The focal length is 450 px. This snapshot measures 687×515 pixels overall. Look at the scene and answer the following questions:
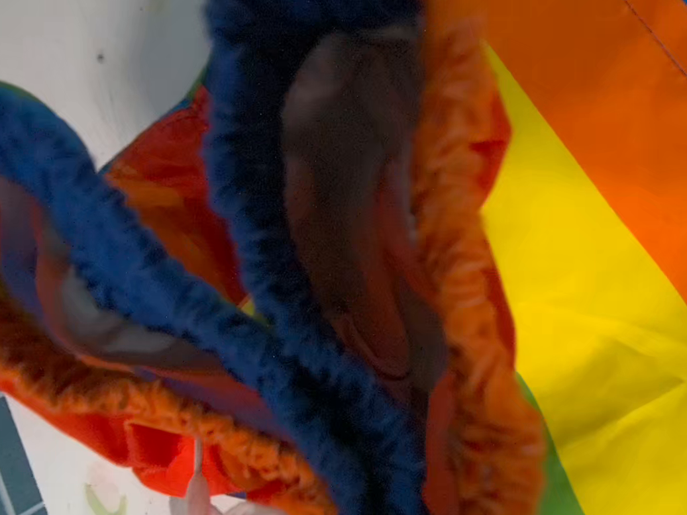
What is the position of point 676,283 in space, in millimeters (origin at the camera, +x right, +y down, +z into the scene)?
(126, 10, 160)

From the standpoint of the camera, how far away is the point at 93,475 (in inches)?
15.96

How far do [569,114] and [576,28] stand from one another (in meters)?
0.029

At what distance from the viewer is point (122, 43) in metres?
0.305

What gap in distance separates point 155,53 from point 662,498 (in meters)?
0.343

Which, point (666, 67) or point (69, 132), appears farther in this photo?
point (666, 67)

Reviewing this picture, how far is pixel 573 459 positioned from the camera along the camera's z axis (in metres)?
0.180

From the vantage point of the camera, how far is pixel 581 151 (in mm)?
166

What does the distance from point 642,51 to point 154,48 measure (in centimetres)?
26.6

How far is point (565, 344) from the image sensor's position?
179 millimetres

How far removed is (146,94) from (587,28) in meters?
0.256

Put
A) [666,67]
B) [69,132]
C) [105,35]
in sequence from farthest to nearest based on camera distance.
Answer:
[105,35], [666,67], [69,132]

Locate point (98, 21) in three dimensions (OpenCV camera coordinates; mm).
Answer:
(-158, -142, 312)

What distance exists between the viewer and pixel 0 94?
0.229 feet

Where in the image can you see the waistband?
(319,350)

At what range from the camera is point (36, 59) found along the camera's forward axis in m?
0.348

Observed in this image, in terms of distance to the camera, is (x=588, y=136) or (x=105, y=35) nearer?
(x=588, y=136)

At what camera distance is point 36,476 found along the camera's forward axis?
454mm
